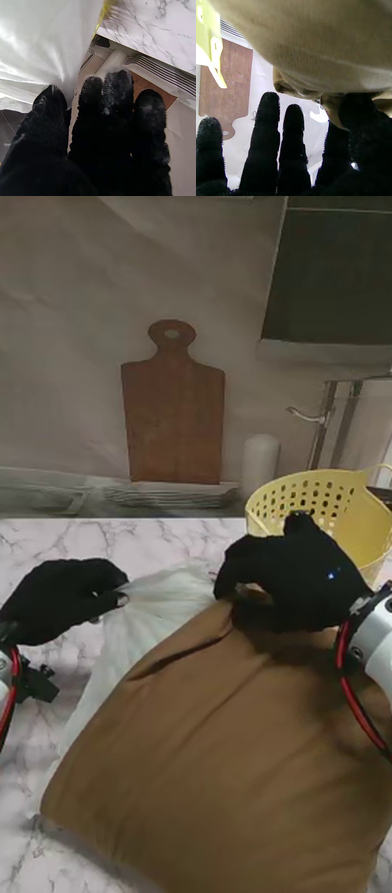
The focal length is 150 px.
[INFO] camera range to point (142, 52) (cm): 45.1
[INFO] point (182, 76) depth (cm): 44.4
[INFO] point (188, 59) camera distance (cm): 35.0
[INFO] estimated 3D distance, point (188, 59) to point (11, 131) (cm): 64.6
